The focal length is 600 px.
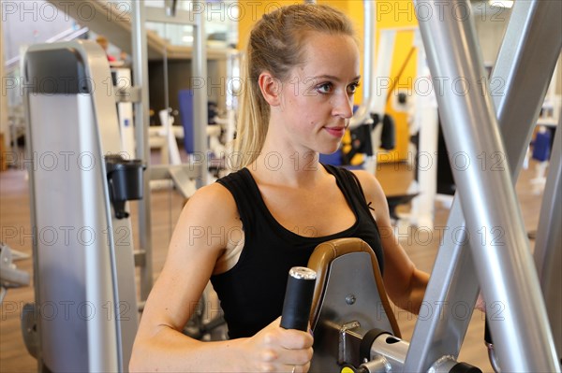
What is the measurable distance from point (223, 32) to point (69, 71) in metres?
6.69

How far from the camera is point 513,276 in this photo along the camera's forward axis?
0.39 meters

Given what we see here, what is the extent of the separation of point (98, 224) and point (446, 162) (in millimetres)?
4202

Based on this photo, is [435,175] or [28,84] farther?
[435,175]

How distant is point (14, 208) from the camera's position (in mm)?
5531

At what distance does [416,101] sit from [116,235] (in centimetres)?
444

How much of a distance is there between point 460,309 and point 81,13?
97.6 inches

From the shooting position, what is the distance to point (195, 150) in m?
2.80

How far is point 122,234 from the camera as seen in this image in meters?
1.77

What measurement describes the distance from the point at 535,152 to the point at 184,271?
6.26m

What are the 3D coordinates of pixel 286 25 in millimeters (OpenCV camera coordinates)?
(9, -290, 1080)

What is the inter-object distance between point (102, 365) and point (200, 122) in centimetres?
134

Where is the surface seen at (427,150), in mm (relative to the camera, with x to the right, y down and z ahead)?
(1233, -307, 5043)

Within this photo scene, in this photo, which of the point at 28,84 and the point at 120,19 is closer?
the point at 28,84

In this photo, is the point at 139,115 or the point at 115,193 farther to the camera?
the point at 139,115

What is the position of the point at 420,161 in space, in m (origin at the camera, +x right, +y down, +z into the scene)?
(1.21, -0.22, 5.24)

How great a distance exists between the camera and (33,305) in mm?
2160

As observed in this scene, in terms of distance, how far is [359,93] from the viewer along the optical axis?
7.18 m

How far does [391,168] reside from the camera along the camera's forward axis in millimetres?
8859

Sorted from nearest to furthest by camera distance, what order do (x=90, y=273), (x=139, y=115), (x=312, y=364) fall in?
(x=312, y=364) → (x=90, y=273) → (x=139, y=115)

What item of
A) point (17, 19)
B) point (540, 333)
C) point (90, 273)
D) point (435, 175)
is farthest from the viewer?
point (17, 19)

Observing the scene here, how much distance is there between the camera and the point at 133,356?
2.95 ft

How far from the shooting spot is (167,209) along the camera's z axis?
5789 millimetres
